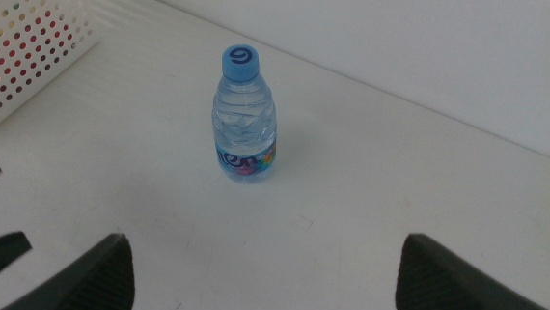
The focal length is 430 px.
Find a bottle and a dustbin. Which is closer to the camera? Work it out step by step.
Bottle: at (244, 117), depth ≈ 39.4 cm
Dustbin: at (12, 44), depth ≈ 49.3 cm
Compare the depths: 39.4 < 49.3
Closer: bottle
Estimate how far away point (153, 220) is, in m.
0.457
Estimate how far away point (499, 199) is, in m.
0.462
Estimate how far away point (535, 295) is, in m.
0.403
